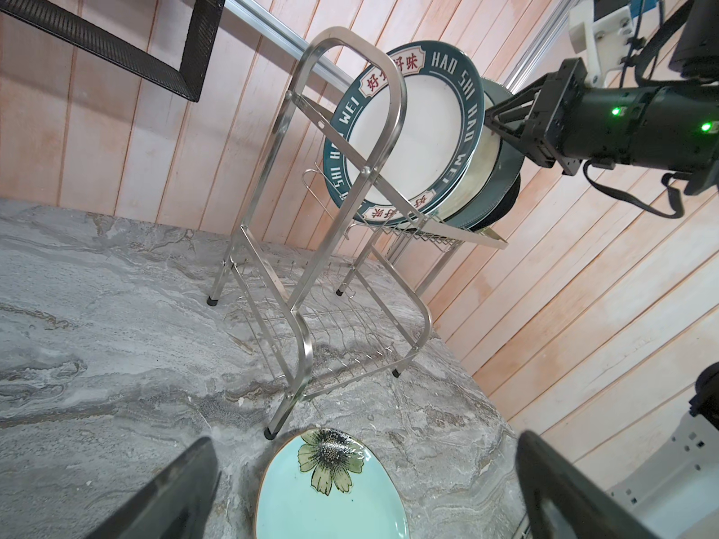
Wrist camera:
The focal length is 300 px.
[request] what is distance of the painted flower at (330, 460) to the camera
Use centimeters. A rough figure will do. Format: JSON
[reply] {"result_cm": 40}
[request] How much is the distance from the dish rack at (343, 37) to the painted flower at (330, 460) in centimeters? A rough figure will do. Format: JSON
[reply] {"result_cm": 46}
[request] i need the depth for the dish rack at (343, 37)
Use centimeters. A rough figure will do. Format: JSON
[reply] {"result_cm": 30}
